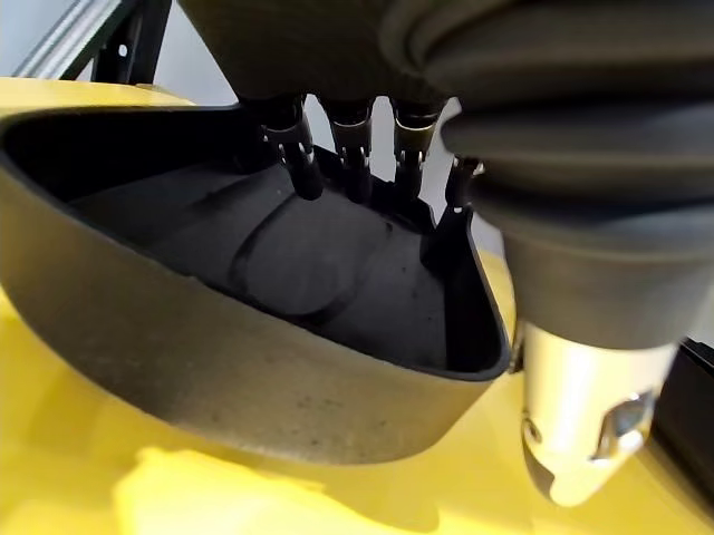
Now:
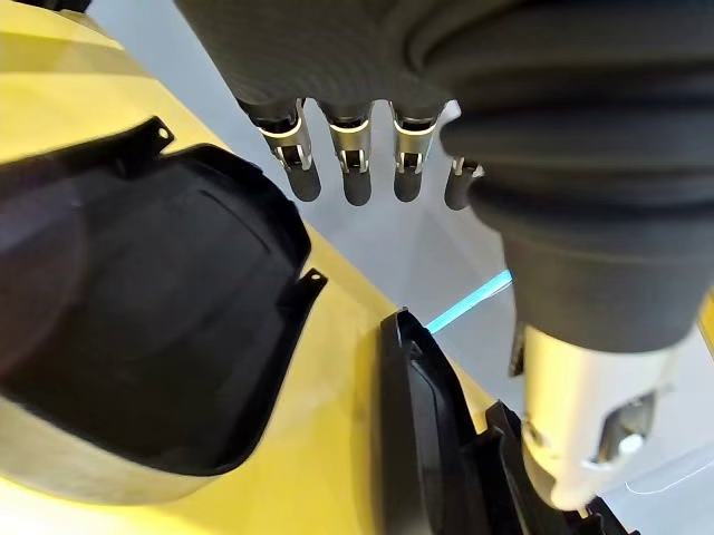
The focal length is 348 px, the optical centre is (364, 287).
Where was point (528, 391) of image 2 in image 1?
on the gripper
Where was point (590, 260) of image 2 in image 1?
on the gripper
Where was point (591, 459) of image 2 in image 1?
on the gripper
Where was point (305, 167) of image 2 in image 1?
on the gripper
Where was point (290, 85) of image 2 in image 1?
on the gripper
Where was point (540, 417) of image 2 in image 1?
on the gripper
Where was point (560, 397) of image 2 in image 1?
on the gripper
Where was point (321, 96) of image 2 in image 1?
on the gripper
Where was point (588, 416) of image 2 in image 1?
on the gripper
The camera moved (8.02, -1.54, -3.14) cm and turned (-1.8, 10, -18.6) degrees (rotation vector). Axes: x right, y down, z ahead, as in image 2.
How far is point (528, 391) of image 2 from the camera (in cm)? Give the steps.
Same point in image 1: it moves with the camera, so can't triangulate
Depth ~ 7.8 cm
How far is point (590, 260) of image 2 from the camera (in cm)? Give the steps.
Same point in image 1: it moves with the camera, so can't triangulate
Depth ~ 5.3 cm
